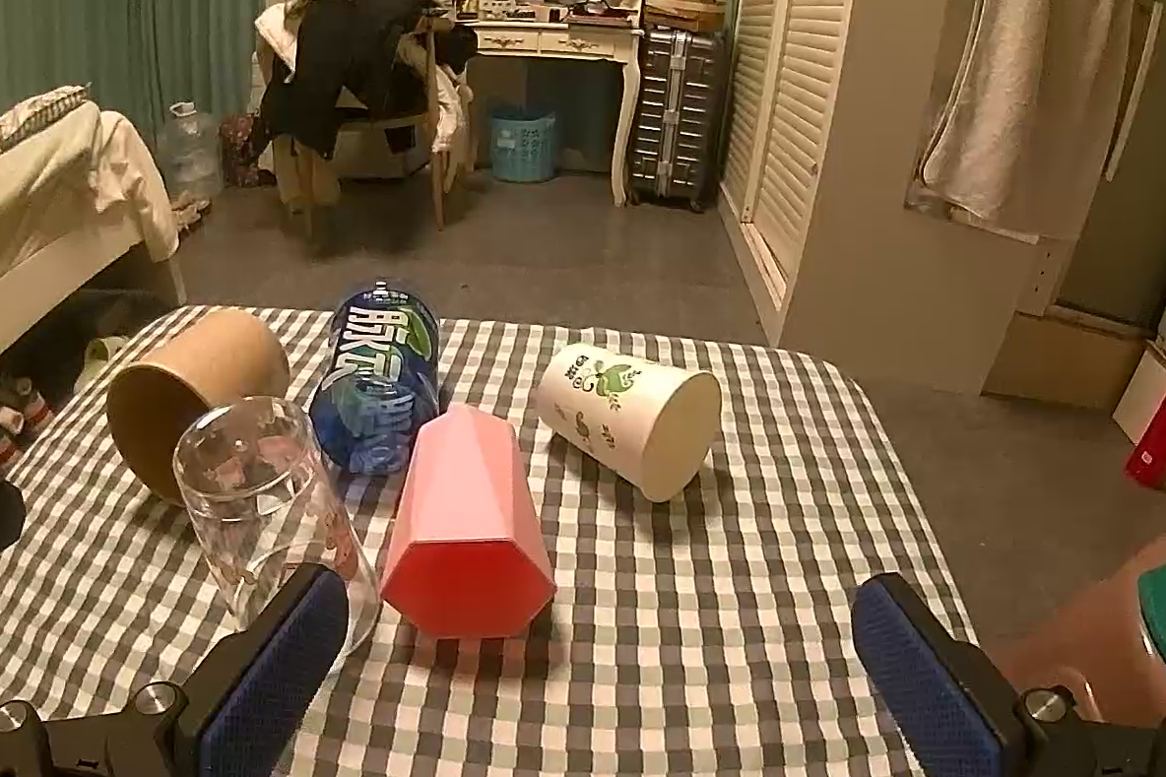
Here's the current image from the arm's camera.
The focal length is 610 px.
Does the white printed paper cup seen at (x=633, y=420) have a width above 8 cm? (Y/N)
N

To get the blue plastic bottle over to the white printed paper cup seen at (x=633, y=420), would it have to go right or left in the image?
right

To get the blue plastic bottle onto the pink faceted cup seen at (x=466, y=524), is the required image direction down or up?
down

Toward the white printed paper cup seen at (x=633, y=420), how far does the pink faceted cup seen at (x=466, y=524) need to go in each camera direction: left/right, up/down, forward/back?
right: 6.5 cm, then up: 3.6 cm, then forward: 7.4 cm

